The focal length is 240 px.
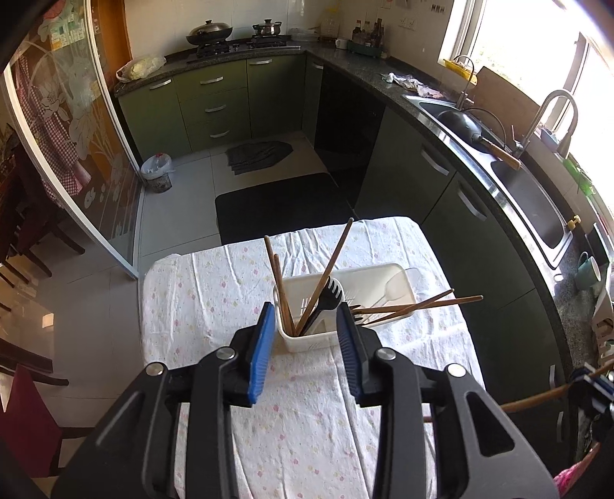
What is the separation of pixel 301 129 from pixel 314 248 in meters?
1.64

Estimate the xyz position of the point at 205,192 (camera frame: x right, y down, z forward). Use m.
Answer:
(-0.675, -0.401, 1.474)

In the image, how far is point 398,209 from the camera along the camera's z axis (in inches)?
36.57

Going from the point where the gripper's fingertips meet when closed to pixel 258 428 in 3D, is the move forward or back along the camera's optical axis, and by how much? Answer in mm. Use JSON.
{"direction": "forward", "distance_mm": 147}

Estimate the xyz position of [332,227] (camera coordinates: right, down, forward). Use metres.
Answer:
(0.055, -0.050, 0.472)

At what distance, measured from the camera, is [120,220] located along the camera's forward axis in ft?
3.38

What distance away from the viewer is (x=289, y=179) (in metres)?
1.54

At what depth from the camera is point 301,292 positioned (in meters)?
0.25

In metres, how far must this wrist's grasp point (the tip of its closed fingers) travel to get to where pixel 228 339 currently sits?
0.27

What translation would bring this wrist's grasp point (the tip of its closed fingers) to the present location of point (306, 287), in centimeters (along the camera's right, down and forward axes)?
(0.1, 0.2, 11.6)

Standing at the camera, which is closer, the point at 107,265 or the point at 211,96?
the point at 107,265

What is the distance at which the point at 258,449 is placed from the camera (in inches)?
10.16

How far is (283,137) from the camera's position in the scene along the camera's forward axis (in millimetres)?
1783

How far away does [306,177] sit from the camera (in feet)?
5.08

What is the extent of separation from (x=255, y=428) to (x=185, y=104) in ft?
5.59

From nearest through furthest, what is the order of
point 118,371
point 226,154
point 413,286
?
point 413,286 < point 118,371 < point 226,154

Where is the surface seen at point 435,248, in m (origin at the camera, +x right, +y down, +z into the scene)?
(0.470, -0.011, 0.762)

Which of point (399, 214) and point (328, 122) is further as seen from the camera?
point (328, 122)

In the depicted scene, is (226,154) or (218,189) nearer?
(218,189)

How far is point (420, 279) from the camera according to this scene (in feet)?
1.38

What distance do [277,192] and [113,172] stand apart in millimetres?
1067

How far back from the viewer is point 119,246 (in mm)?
979

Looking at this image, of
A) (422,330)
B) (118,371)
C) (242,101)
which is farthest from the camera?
(242,101)

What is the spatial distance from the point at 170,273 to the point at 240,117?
4.888 feet

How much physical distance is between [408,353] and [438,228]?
0.54 m

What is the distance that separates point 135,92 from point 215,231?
3.617ft

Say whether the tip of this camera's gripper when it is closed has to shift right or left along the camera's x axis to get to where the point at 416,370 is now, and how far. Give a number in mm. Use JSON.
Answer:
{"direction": "right", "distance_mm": 38}
